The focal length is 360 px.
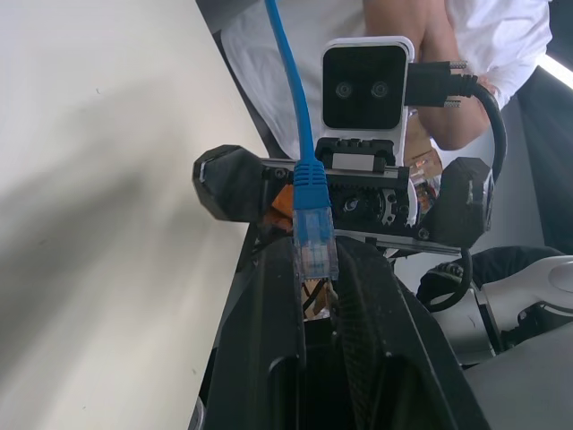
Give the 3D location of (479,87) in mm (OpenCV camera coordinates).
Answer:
(89, -59, 161)

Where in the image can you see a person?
(466,55)

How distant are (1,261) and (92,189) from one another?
6.7cm

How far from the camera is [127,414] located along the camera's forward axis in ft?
0.533

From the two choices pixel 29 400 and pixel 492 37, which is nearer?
pixel 29 400

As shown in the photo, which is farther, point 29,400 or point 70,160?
point 70,160

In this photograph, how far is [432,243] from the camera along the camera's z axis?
0.508ft

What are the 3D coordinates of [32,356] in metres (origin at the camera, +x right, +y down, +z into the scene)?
(-0.096, 0.053, 0.132)

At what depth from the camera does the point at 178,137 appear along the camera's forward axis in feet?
1.017

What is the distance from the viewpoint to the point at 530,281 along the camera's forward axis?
0.972ft

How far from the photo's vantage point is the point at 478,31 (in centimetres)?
68.6

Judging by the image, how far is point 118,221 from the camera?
20.4 cm

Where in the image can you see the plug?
(312, 245)

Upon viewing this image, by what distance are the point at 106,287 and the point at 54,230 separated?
3.8cm

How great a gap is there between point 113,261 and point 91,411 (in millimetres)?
73

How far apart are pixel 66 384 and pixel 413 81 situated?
0.661 feet

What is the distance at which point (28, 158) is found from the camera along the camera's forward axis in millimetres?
160

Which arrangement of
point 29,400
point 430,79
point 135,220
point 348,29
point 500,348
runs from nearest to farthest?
point 29,400 < point 430,79 < point 135,220 < point 500,348 < point 348,29

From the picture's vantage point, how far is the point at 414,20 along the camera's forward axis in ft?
1.927
